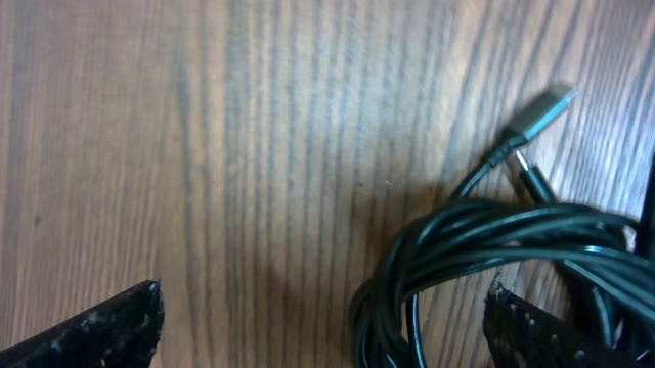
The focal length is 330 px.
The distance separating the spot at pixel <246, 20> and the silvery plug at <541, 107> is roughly 13 centimeters.
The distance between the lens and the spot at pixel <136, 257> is 17 centimeters.
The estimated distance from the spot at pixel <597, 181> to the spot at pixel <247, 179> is 15 centimeters.
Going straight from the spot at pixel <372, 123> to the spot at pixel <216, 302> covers 11 centimeters.
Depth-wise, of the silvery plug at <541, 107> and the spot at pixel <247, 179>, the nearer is the silvery plug at <541, 107>.
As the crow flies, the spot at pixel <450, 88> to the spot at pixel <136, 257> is 17 centimeters.
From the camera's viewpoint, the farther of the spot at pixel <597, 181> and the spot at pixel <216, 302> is the spot at pixel <216, 302>.
